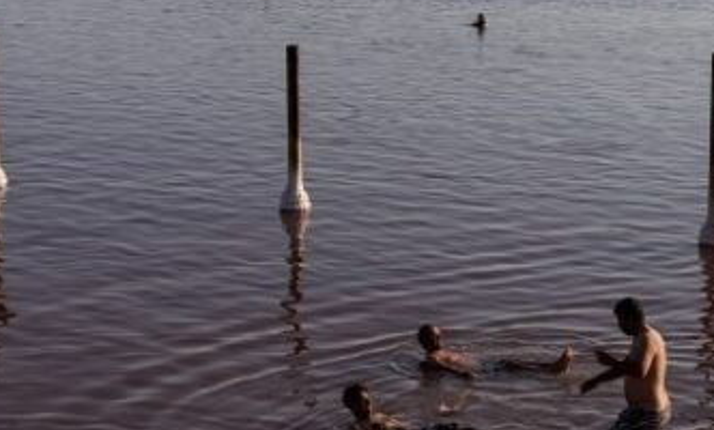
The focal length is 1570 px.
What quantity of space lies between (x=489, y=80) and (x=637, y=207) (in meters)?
16.8

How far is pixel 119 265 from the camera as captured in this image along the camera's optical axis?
27.0m

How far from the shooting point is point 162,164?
35.2 meters

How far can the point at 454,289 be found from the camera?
2561 cm

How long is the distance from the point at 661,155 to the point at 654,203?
477cm

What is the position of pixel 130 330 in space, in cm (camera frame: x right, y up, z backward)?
(-334, -170, -2356)

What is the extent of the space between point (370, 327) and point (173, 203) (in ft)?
29.2

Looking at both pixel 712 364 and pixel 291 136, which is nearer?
pixel 712 364

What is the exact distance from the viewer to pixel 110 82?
4629 centimetres

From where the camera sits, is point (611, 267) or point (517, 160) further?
point (517, 160)

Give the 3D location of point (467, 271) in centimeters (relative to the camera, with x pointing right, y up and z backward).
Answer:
(188, -97, -2660)

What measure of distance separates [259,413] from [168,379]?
1.77 m

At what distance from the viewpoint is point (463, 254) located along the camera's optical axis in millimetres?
27632

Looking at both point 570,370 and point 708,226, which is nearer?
point 570,370

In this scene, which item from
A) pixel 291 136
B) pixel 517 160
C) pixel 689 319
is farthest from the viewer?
pixel 517 160

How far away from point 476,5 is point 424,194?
37.1 metres

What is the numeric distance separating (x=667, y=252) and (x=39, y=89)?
23079mm

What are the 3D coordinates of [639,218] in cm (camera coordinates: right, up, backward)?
(548, -7, -3014)

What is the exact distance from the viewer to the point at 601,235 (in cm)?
2880

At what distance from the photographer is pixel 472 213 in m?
30.6

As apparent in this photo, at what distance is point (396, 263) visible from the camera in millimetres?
27185

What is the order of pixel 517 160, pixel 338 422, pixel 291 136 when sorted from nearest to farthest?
1. pixel 338 422
2. pixel 291 136
3. pixel 517 160

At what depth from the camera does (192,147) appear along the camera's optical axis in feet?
122
